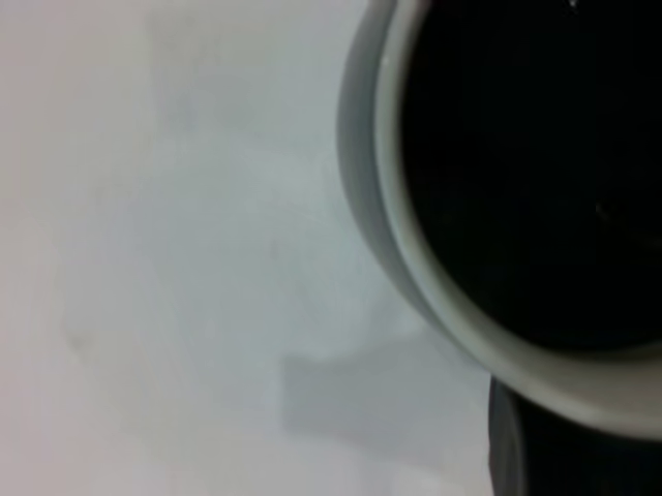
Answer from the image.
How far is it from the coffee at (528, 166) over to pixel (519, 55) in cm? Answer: The distance is about 3.1 centimeters.
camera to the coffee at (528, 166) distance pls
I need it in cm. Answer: Its depth is about 17.9 centimeters.
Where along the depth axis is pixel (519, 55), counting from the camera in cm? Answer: Roughly 17.4 centimeters.
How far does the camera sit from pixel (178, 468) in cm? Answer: 19.5 centimeters.
